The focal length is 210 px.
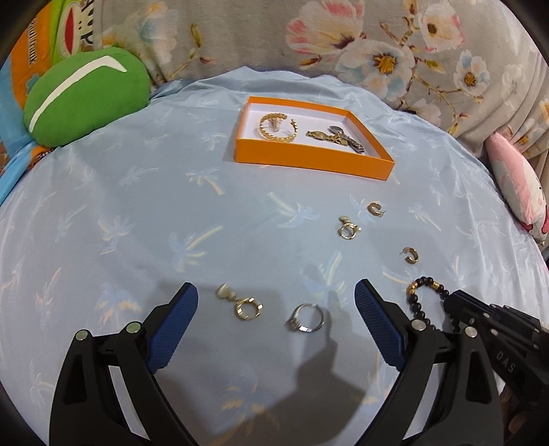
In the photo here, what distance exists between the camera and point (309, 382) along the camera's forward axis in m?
0.10

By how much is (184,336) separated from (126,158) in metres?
0.25

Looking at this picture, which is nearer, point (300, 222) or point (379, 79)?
point (300, 222)

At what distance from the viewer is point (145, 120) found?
0.999 ft

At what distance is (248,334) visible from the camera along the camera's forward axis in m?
0.12

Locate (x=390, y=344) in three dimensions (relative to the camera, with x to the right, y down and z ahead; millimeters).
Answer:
(48, 50, 66)

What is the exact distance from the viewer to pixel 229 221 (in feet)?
0.58

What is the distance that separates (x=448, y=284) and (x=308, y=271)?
0.15m

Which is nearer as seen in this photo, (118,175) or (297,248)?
(297,248)

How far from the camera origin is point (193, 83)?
42.1cm

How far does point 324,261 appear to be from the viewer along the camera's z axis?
0.16 metres

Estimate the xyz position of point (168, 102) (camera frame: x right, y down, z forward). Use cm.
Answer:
(-22.6, -25.7, 35.5)

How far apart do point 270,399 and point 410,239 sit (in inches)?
7.71

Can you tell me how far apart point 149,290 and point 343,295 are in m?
0.14

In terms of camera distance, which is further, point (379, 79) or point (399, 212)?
point (379, 79)

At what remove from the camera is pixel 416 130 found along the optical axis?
0.41 m

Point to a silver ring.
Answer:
(306, 318)

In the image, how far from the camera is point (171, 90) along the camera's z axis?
436 millimetres
